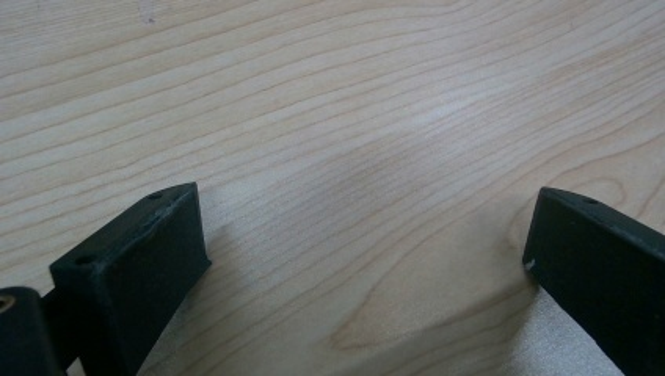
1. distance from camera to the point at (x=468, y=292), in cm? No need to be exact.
9 centimeters.
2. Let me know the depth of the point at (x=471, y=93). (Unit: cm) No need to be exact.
12 centimeters.
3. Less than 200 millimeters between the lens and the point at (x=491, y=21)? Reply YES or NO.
YES.
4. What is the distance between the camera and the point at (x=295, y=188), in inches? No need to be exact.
4 inches.
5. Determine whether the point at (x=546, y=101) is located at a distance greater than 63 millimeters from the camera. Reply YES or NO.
YES.
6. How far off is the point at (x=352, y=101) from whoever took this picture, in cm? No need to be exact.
12 centimeters.
